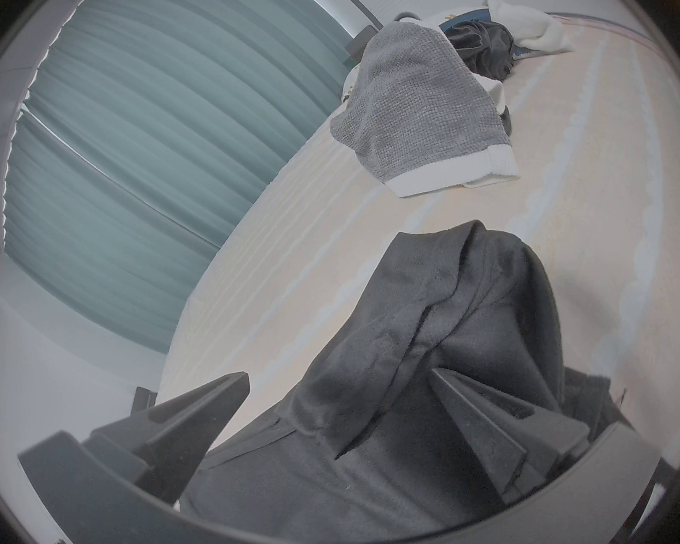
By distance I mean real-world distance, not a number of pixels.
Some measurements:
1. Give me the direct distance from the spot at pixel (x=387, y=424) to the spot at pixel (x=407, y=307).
That's roughly 6.1 centimetres.
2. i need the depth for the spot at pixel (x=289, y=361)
17.1 centimetres or so.
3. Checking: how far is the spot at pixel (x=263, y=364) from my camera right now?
Approximately 19.5 centimetres.
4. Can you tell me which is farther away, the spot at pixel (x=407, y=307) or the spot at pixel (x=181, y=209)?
I think the spot at pixel (x=181, y=209).
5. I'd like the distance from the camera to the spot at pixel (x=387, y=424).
8.4 centimetres or so.
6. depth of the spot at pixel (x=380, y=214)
That's 19.1 centimetres.
